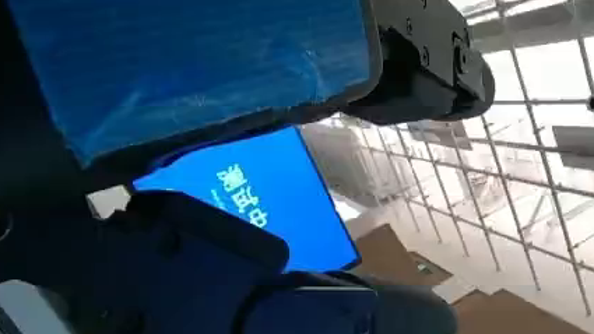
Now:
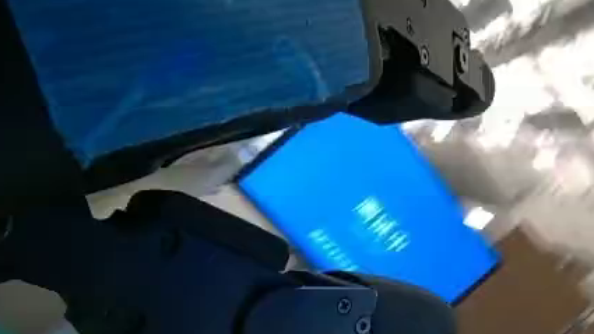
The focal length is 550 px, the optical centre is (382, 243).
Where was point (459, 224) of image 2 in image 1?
[328, 213]
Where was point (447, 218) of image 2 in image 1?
[317, 206]
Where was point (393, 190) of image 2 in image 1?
[265, 166]
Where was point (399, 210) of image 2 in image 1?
[267, 187]
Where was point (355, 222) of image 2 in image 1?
[218, 187]
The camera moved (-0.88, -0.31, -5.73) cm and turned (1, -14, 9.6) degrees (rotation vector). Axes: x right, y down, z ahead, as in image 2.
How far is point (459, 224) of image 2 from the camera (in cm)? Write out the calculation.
Match in image 1: (328, 213)
Lens distortion: small
Without the rotation = (328, 213) rotated by (-1, 14, -9.6) degrees = (459, 221)
Parallax in y = 221 - 224 = -3 px, too small to triangulate
Depth ≈ 136.6 cm
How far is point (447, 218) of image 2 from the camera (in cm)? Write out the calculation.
Match in image 1: (317, 206)
Lens distortion: small
Without the rotation = (317, 206) rotated by (-1, 14, -9.6) degrees = (447, 216)
Parallax in y = 216 - 218 = -2 px, too small to triangulate
Depth ≈ 135.5 cm
